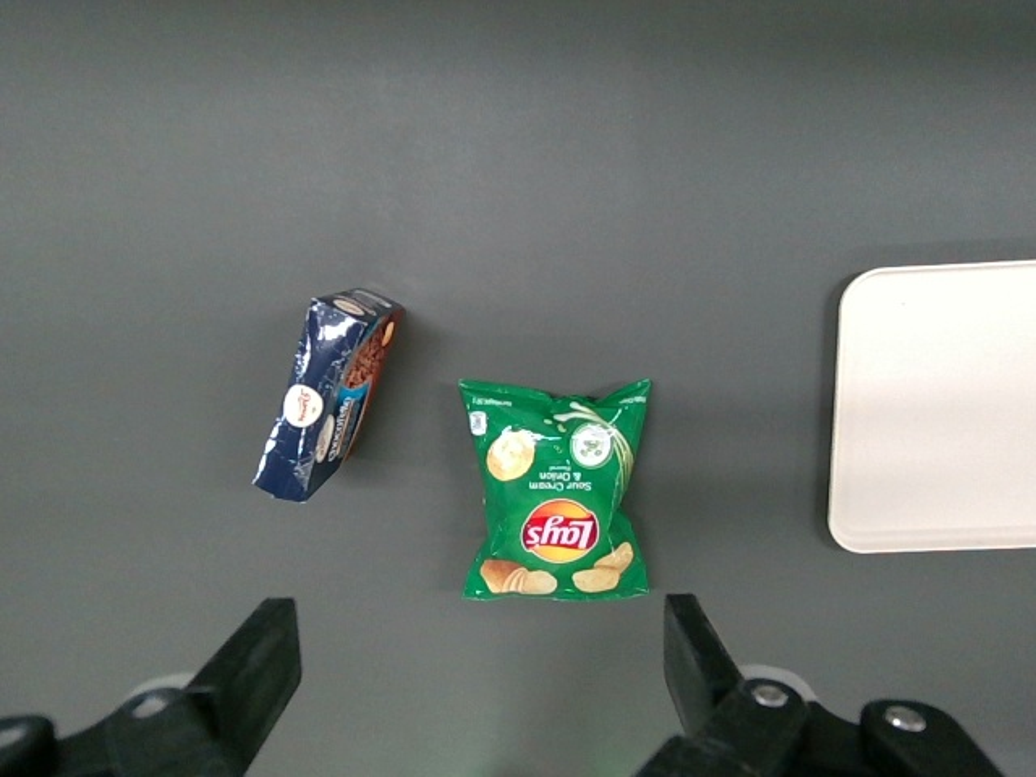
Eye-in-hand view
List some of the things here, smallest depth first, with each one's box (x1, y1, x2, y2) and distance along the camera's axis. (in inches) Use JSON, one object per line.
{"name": "dark blue snack box", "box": [253, 288, 405, 502], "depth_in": 17.7}
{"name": "green chip bag", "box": [460, 379, 651, 601], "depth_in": 20.3}
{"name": "white tray", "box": [829, 261, 1036, 552], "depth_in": 22.3}

